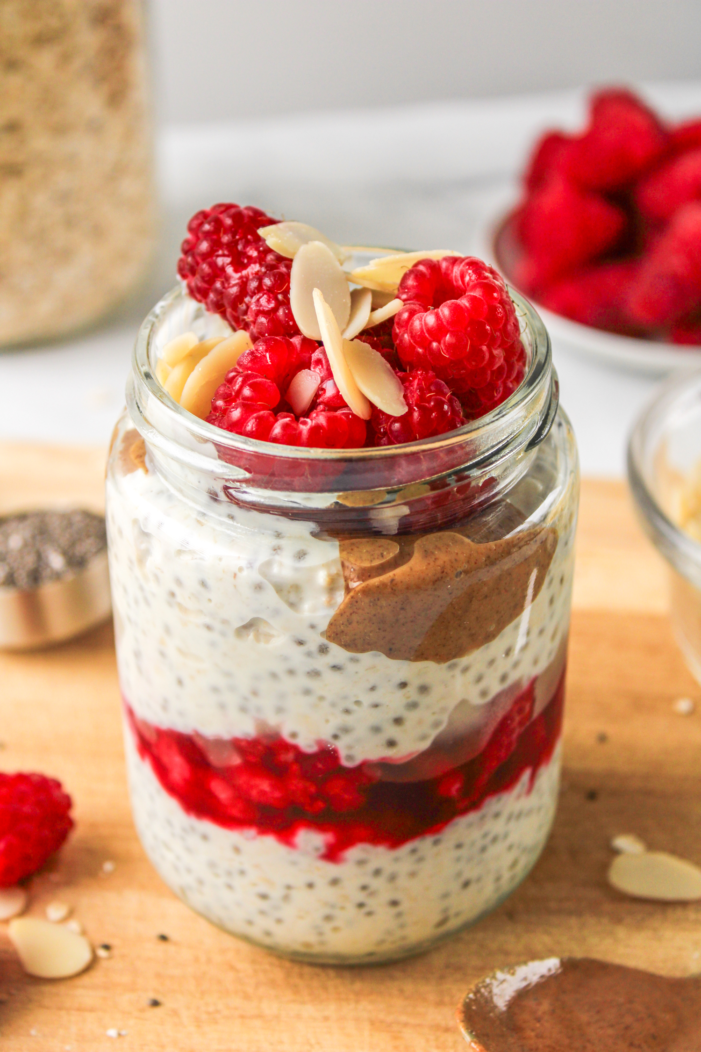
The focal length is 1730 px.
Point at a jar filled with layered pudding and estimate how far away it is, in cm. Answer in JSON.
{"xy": [339, 589], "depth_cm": 28.4}
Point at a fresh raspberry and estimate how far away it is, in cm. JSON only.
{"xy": [268, 392], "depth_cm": 28.6}
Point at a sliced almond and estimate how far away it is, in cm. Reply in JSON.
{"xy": [339, 358], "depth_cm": 28.5}
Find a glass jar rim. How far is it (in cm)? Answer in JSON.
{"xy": [449, 446], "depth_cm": 28.2}
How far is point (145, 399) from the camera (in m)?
0.30
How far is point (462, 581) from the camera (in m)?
0.29
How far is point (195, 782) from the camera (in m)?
0.32
